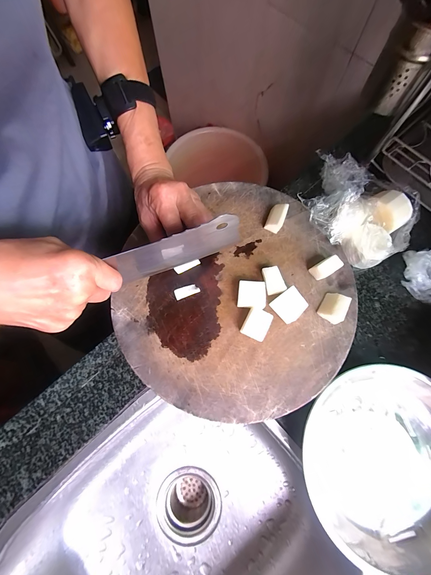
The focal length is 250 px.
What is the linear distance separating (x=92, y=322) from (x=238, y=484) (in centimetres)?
55.1

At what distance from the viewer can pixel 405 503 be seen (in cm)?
28.4

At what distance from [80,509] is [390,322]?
1.856 feet

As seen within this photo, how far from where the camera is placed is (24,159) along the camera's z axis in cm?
21.8

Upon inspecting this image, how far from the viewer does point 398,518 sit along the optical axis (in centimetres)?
28.0

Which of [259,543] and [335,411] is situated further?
[259,543]

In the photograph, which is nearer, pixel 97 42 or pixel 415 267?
pixel 97 42

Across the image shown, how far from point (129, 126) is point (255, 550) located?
2.129ft

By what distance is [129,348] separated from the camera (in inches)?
11.58

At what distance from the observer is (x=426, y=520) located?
276 mm

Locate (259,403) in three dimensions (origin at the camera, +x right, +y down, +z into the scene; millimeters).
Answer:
(50, 132, 279)

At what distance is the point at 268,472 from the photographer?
42.1 cm

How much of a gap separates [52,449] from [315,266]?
399 millimetres

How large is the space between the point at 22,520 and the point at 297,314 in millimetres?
403

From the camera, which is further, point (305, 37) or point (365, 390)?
point (305, 37)

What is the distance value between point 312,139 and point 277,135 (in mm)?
141

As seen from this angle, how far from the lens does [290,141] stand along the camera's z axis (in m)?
0.796

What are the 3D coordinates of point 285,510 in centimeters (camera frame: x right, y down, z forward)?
(11.5, 36.6, 40.4)

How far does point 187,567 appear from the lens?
0.394 metres

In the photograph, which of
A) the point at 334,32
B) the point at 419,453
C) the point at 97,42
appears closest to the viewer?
the point at 97,42

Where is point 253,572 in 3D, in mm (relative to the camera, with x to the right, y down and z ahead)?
(60, 446, 384)

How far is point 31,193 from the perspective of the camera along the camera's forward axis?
0.242 m

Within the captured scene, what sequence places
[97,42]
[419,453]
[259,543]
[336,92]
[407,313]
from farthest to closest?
[336,92], [259,543], [407,313], [419,453], [97,42]
